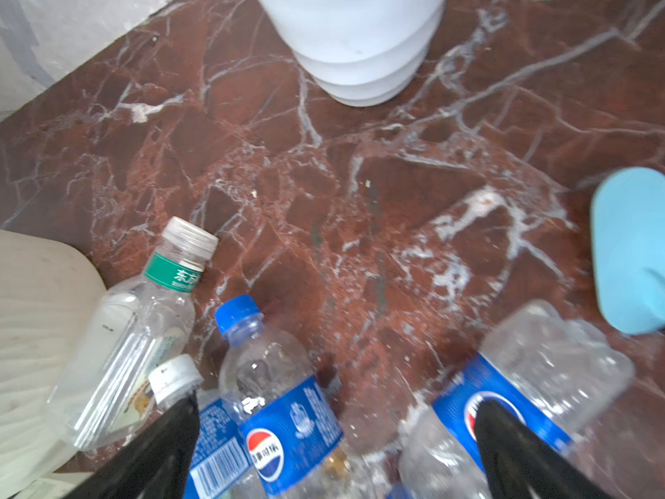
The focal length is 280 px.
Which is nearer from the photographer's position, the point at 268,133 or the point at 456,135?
the point at 456,135

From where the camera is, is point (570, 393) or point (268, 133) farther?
point (268, 133)

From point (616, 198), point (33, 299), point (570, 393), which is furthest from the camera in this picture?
point (33, 299)

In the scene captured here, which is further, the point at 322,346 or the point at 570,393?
the point at 322,346

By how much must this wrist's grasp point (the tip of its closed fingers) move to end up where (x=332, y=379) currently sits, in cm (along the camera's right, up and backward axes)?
(0.1, -4.2, -12.1)

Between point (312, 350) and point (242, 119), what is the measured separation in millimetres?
208

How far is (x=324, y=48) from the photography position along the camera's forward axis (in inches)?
6.43

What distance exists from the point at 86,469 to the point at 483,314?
1.218 ft

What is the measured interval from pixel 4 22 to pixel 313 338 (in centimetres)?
44.9

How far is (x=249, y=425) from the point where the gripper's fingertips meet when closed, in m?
0.099

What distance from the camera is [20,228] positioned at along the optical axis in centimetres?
32.0

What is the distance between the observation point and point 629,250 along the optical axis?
170 mm

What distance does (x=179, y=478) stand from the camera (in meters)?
0.082

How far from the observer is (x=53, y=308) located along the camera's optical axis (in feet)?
0.735

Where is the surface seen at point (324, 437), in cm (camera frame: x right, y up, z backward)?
(-0.5, -10.4, -16.6)

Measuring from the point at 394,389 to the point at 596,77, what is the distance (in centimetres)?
25.2

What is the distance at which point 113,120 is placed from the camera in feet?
1.007

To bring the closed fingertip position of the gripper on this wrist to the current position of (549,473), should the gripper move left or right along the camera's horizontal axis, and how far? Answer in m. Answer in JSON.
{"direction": "right", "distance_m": 0.049}

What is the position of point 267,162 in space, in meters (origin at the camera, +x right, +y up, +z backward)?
(-0.059, 0.073, -0.254)

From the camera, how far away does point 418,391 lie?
20.0 cm

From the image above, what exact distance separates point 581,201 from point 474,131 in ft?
0.278

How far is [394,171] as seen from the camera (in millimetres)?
225

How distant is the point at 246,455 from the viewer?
0.178 m

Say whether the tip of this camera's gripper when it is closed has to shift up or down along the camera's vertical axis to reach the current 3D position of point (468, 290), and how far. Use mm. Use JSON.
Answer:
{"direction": "up", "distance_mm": 24}

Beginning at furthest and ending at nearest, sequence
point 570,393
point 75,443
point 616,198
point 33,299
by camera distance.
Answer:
point 33,299
point 75,443
point 616,198
point 570,393

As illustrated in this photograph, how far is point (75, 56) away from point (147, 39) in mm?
104

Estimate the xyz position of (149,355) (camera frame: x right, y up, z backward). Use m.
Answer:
(-0.135, -0.073, -0.206)
